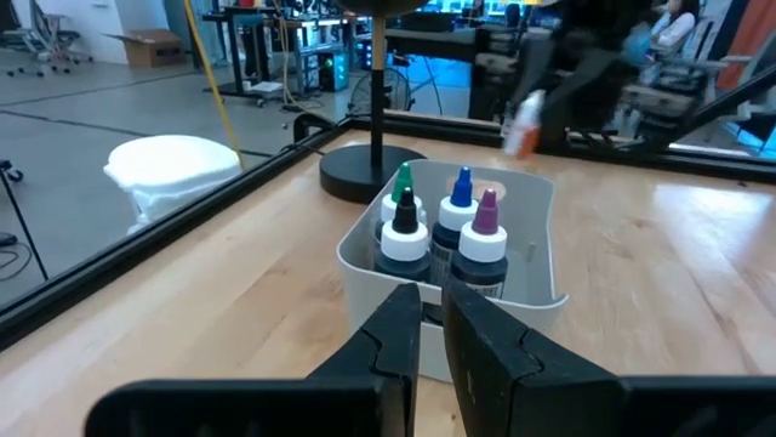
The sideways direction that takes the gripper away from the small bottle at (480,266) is left.
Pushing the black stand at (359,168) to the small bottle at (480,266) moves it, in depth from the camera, closer
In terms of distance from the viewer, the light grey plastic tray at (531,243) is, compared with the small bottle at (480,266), farther.
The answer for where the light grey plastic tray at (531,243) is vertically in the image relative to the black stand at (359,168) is down.
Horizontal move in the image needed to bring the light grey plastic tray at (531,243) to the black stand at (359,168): left.
